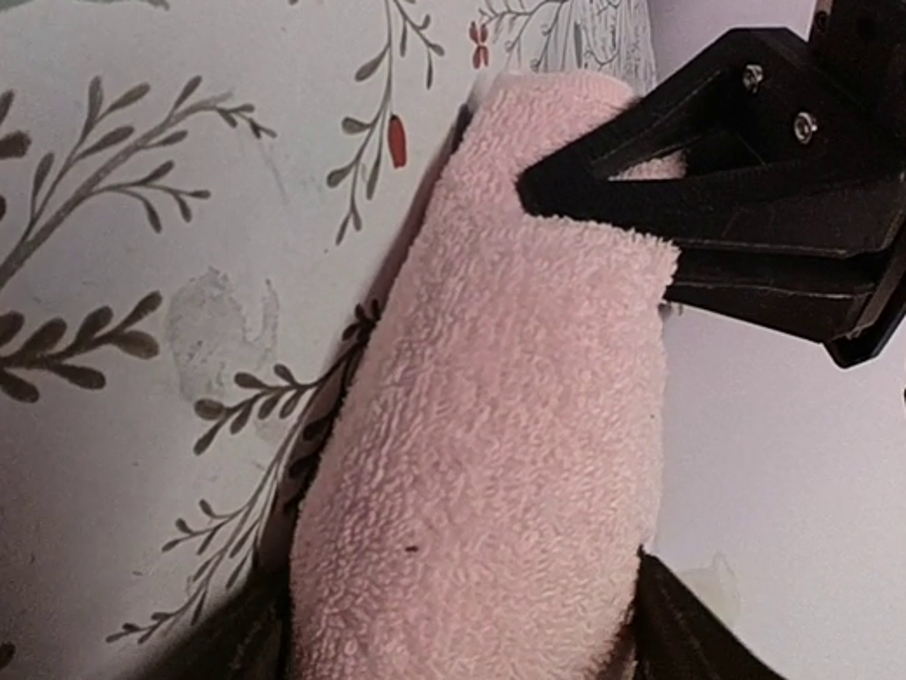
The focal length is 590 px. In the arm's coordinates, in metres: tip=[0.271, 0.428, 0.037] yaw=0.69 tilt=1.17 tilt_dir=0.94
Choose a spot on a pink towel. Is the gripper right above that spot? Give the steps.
Pink towel: at (480, 508)
Where the gripper would land: (319, 548)
Offset right in the image ~ -0.004 m
Offset up in the image ~ 0.022 m
Image right, in the arm's axes = (cos(yaw), sin(yaw)) = (cos(0.69), sin(0.69)) = (0.771, 0.637)
Image up, in the arm's axes = (-sin(yaw), cos(yaw)) = (-0.637, 0.771)
Move = offset right * image right + offset up * image up = -0.004 * (0.771, 0.637) + 0.022 * (-0.637, 0.771) = (-0.017, 0.014) m
Goal = tip + move = (0.271, 0.428) + (-0.017, 0.014) = (0.254, 0.442) m
Length of the move = sqrt((-0.017)**2 + 0.014**2) = 0.022 m
Lined up (within 0.02 m)? 0.022 >= 0.02, so no
